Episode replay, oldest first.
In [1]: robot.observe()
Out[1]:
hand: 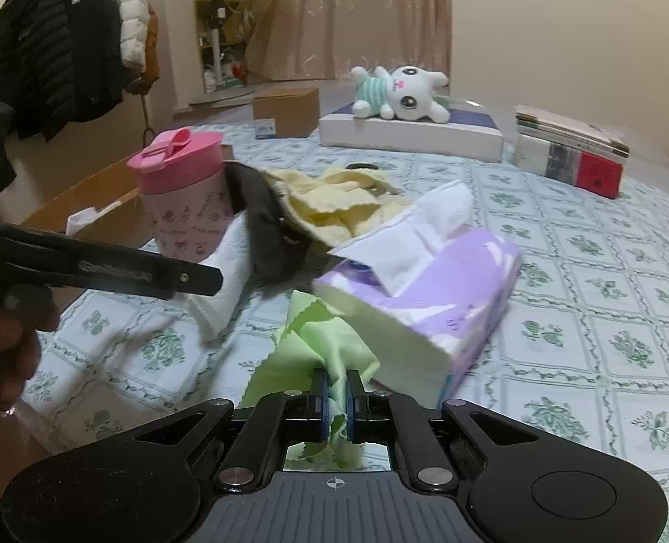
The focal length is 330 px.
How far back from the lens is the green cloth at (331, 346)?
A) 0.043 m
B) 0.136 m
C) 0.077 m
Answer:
B) 0.136 m
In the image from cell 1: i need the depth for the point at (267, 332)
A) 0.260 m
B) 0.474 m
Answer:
A) 0.260 m
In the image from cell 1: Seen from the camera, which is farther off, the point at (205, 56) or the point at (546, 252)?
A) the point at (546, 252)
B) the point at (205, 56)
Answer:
B) the point at (205, 56)
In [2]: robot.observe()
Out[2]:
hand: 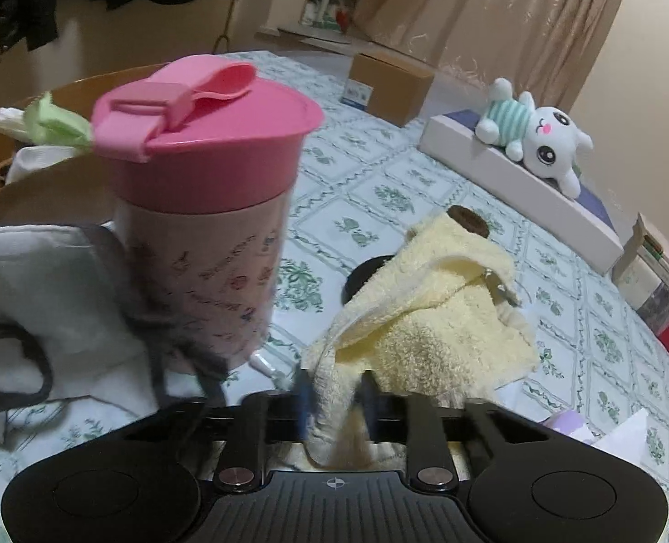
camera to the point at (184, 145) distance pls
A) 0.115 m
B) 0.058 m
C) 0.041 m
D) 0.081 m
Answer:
D) 0.081 m
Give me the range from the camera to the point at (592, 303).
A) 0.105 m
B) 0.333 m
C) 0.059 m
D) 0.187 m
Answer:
B) 0.333 m
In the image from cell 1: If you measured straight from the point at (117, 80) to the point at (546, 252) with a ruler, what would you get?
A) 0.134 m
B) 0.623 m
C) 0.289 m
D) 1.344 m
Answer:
D) 1.344 m
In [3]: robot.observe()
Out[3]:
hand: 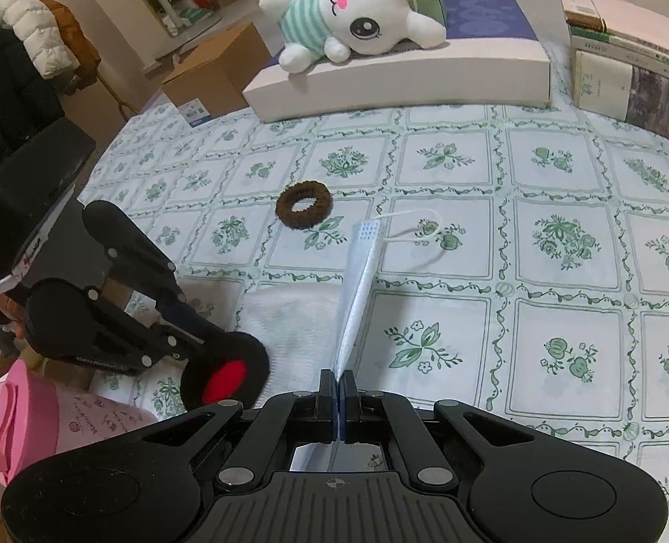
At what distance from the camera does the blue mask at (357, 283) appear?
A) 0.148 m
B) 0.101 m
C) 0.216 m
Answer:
A) 0.148 m
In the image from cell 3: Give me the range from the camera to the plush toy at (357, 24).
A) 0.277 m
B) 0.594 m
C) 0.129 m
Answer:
A) 0.277 m
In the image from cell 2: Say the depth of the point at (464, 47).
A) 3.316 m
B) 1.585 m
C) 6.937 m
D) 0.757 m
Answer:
B) 1.585 m
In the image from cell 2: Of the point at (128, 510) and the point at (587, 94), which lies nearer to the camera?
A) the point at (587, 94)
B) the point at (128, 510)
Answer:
B) the point at (128, 510)
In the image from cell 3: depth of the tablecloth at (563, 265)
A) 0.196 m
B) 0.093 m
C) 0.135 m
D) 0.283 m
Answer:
A) 0.196 m
